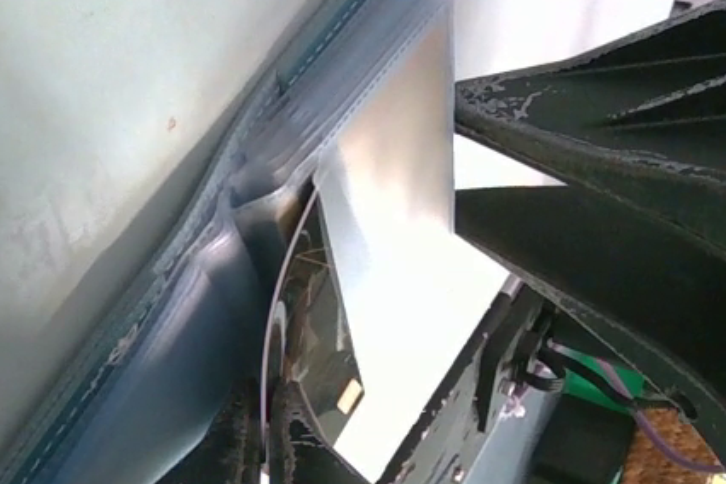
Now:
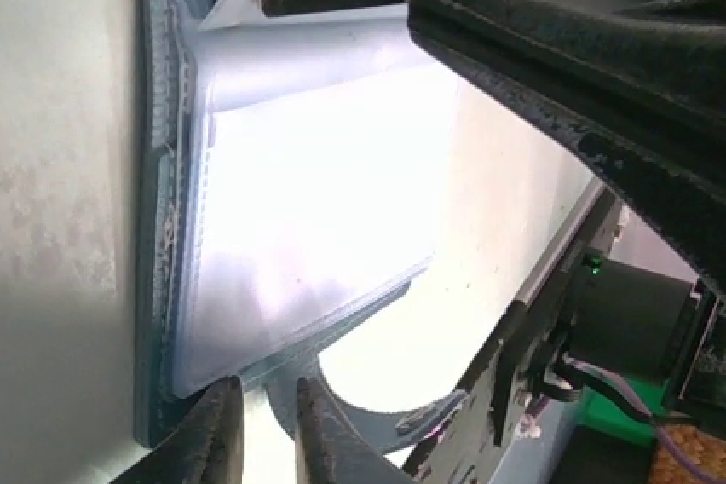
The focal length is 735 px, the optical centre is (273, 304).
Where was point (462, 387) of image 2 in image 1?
[446, 387]
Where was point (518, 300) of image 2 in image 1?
[503, 293]
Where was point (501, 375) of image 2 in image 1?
[486, 367]
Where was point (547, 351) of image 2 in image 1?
[532, 340]
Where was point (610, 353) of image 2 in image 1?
[593, 341]
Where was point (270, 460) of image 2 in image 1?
out of view
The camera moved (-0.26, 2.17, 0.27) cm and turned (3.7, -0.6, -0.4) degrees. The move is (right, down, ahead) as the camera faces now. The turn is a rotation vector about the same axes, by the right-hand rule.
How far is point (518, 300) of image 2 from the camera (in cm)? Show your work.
Match in image 1: (503, 293)
Lens distortion: small
Without the rotation = (503, 293) rotated by (-3.7, 0.6, 0.4) degrees = (512, 342)
Shift in y = 342 - 300 = 42 px
Pixels from centre = 342 - 304 = 38 px
Depth = (focal length * move down - pixels from centre * move ahead) / shift = (735 * 2.17 - 38 * 0.27) / 42 = (1594.95 - 10.26) / 42 = 1584.69 / 42 = 37.7 cm
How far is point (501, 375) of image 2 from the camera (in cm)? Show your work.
Match in image 1: (486, 367)
Lens distortion: small
Without the rotation = (486, 367) rotated by (-3.7, 0.6, 0.4) degrees = (495, 417)
Shift in y = 417 - 375 = 42 px
Pixels from centre = 417 - 304 = 113 px
Depth = (focal length * move down - pixels from centre * move ahead) / shift = (735 * 2.17 - 113 * 0.27) / 42 = (1594.95 - 30.51) / 42 = 1564.44 / 42 = 37.2 cm
